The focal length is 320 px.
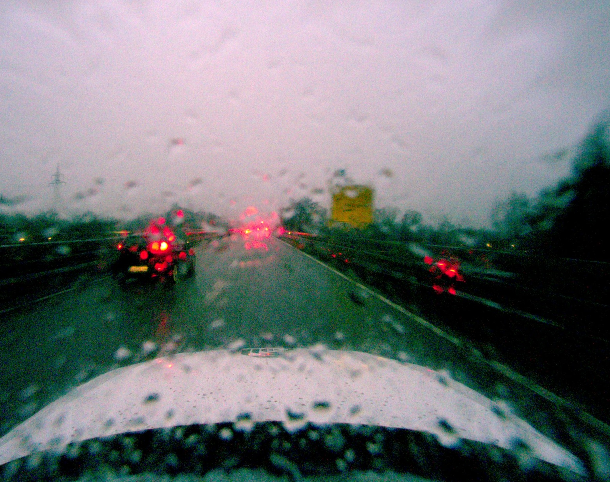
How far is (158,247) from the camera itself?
23.6 feet

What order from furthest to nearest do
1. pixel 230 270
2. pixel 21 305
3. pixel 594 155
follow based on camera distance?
1. pixel 594 155
2. pixel 230 270
3. pixel 21 305

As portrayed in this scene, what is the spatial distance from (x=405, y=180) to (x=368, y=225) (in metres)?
3.26

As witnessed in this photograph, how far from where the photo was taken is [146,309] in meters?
5.69

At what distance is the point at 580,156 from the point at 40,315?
5528cm

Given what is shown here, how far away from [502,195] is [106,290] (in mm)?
27410

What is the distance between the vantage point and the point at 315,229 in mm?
19619

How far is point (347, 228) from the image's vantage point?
1962 centimetres

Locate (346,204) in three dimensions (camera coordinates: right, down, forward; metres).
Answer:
(2.39, -2.19, 19.45)

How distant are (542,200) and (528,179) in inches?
66.7

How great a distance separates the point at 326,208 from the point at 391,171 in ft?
13.9

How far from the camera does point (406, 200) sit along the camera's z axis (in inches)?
754

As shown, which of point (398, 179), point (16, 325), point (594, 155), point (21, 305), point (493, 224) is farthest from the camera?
point (594, 155)

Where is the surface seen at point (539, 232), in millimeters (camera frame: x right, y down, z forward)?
(16407, -691, 25104)

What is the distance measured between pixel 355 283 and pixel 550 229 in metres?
22.4

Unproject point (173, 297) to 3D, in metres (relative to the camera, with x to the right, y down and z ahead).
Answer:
(-2.99, 1.27, 6.98)

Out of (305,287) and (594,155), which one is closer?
(305,287)

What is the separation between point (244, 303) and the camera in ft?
20.8

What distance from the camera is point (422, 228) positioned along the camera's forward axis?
62.1ft

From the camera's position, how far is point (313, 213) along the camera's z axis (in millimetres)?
19539

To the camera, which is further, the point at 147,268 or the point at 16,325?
the point at 147,268

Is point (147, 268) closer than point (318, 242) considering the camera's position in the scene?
Yes

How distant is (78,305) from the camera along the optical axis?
6173mm
